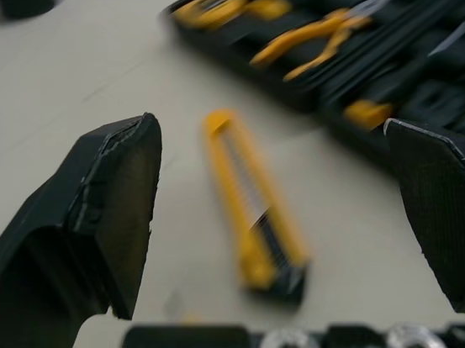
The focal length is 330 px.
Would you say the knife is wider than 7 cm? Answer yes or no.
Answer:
No
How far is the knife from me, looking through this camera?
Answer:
20.1 cm
